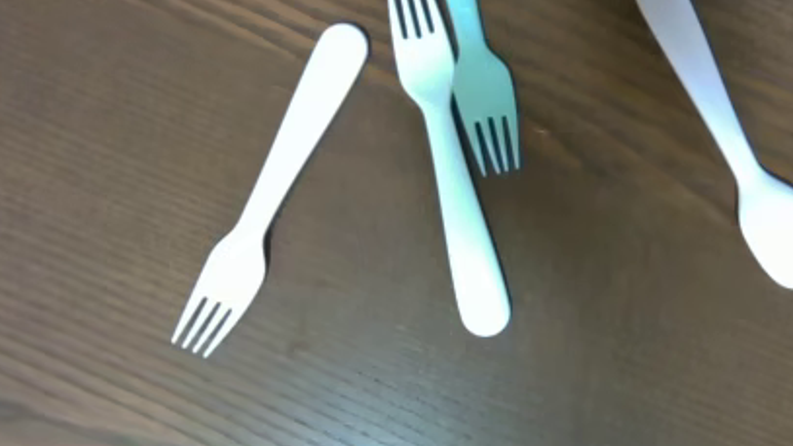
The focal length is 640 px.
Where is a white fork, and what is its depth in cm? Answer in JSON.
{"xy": [228, 285], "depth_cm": 28.4}
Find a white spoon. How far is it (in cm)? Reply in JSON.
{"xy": [778, 221], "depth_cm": 28.6}
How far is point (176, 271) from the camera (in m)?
0.286
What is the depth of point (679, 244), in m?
0.290
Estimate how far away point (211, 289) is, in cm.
28.5
